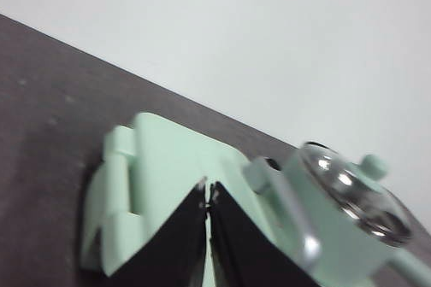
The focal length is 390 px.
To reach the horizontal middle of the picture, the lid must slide left.
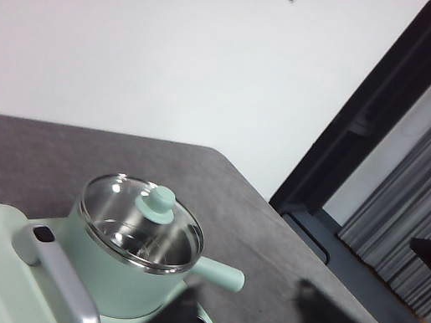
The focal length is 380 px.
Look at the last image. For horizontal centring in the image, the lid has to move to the right.
